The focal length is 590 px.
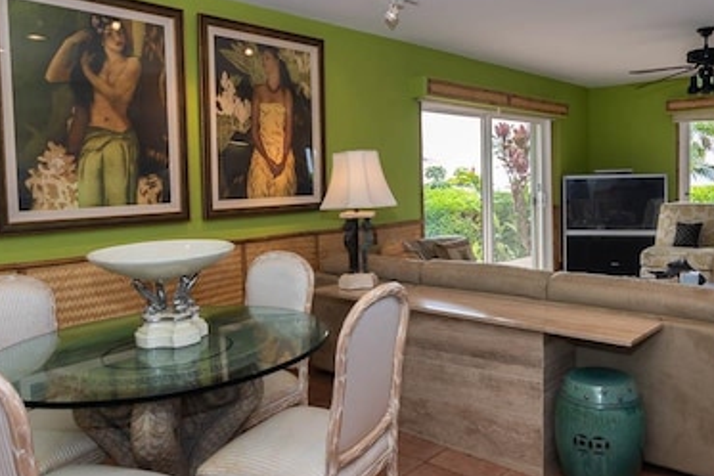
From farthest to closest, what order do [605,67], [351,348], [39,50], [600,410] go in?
[605,67] > [39,50] > [600,410] > [351,348]

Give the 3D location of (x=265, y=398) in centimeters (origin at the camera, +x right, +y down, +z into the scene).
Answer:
(-35, 63, 247)

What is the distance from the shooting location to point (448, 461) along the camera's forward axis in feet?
8.93

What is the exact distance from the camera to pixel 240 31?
3658 mm

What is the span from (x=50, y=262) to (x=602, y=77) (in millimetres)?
5531

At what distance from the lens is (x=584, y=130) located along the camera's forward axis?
23.0ft

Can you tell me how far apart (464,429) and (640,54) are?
3.93 m

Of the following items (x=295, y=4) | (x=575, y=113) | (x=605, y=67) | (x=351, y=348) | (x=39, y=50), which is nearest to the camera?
(x=351, y=348)

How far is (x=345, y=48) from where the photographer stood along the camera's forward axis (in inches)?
167

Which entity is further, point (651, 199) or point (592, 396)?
point (651, 199)

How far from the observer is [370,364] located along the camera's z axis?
1.85 meters

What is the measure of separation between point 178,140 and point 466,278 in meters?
1.79

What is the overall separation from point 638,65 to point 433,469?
4614 mm

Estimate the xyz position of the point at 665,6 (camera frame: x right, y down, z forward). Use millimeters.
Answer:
(2001, -1504, 3512)

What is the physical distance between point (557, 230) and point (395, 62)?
10.0ft

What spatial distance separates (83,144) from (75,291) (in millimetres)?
735

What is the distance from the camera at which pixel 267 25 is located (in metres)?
3.80

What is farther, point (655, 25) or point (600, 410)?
point (655, 25)

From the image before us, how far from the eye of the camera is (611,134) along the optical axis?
6871 mm

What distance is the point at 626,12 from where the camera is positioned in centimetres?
365

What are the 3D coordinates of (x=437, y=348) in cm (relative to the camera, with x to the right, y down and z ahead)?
(39, 51, 279)

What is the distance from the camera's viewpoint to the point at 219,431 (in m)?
2.18

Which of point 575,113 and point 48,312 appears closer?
point 48,312
